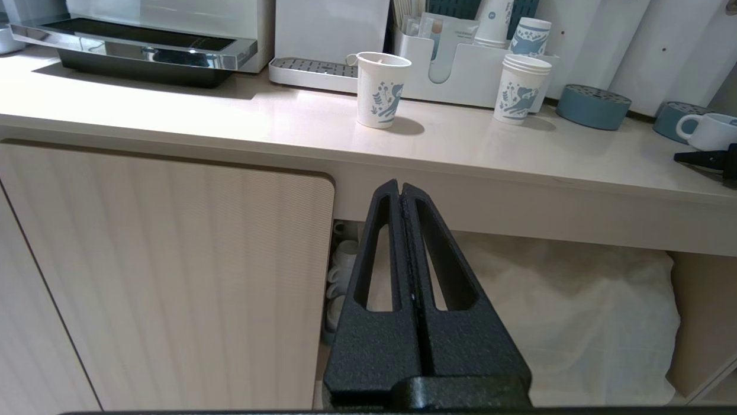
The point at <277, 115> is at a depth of 545 mm.
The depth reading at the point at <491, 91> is 687 mm.
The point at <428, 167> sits 491 mm from the camera.
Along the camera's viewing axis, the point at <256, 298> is 593 mm out.
